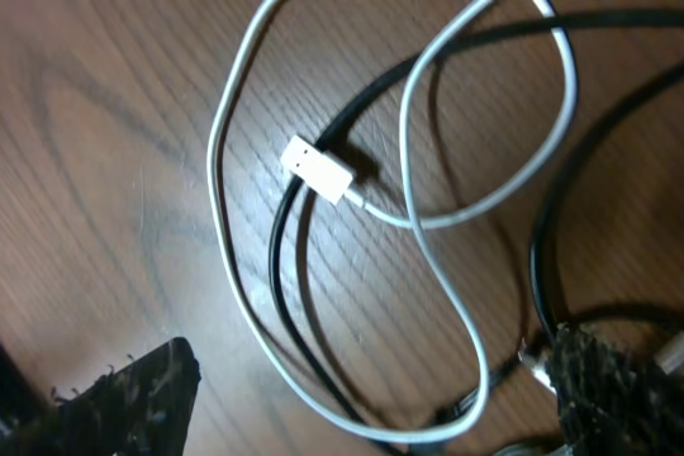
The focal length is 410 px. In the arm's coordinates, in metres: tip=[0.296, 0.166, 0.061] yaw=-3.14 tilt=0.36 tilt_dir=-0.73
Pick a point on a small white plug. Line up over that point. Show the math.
Small white plug: at (317, 166)
Spot straight below the gripper: (411, 281)
Gap right in the picture ≈ -0.033 m
Gap up in the picture ≈ 0.045 m
Picture right, in the arm's axes = (cos(yaw), sin(yaw)) = (cos(-3.14), sin(-3.14)) = (-1.000, -0.002)
Picture up, in the arm's axes = (-sin(yaw), cos(yaw)) = (0.002, -1.000)
Move = gap right × picture right + gap up × picture up = -0.033 × (-1.000, -0.002) + 0.045 × (0.002, -1.000) = (0.033, -0.045) m
Goal = tip + move = (0.296, 0.166) + (0.033, -0.045) = (0.329, 0.121) m
Distance to move = √(0.033² + (-0.045)²) = 0.056 m
Already lined up (within 0.02 m)? 0.056 ≥ 0.02, so no
